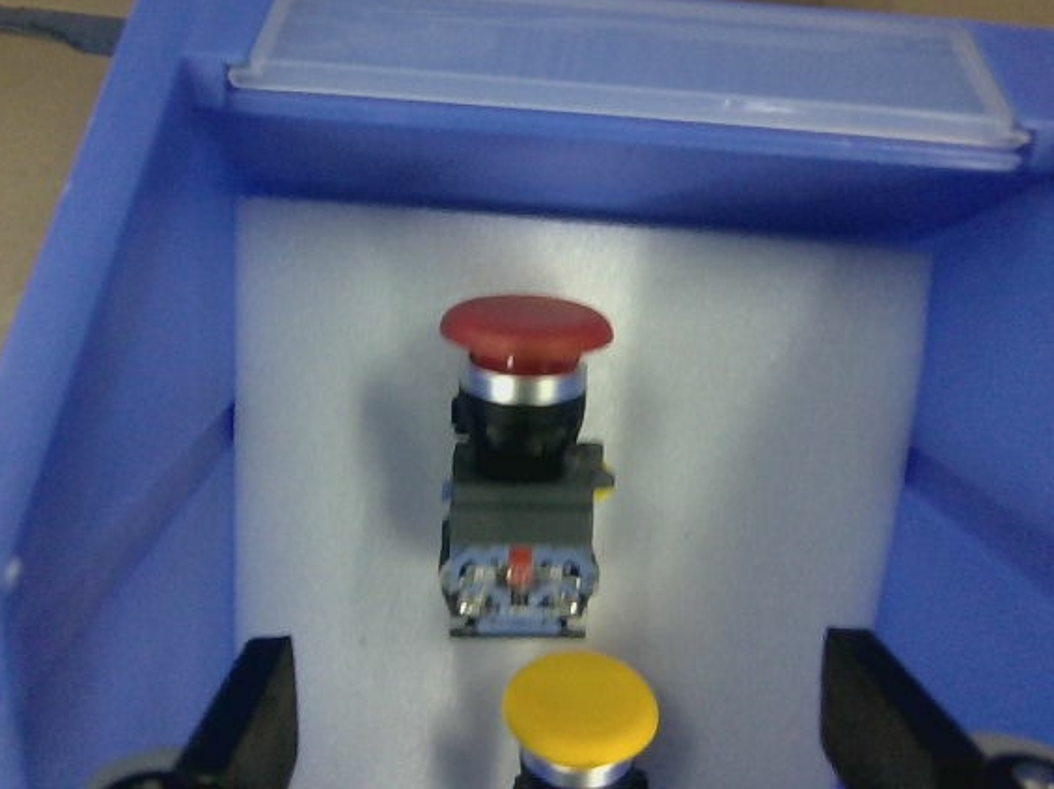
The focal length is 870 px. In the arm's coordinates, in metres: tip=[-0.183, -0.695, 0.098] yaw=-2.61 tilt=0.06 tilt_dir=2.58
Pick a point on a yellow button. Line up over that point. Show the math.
Yellow button: at (581, 709)
Going straight down, the gripper lands at: (538, 566)
Gap right in the image: about 0.011 m
Gap up in the image: about -0.043 m
Image right, in the arm's axes = (cos(yaw), sin(yaw)) = (cos(-2.61), sin(-2.61)) = (-0.862, -0.507)
Image up, in the arm's axes = (-sin(yaw), cos(yaw)) = (0.507, -0.862)
Move = gap right * image right + gap up * image up = 0.011 * (-0.862, -0.507) + (-0.043) * (0.507, -0.862) = (-0.031, 0.031) m
Target = tip + move = (-0.183, -0.695) + (-0.031, 0.031) = (-0.214, -0.664) m
Length of the move = sqrt((-0.031)^2 + 0.031^2) = 0.044 m
Lined up before the move (within 0.02 m)? 0.044 >= 0.02, so no
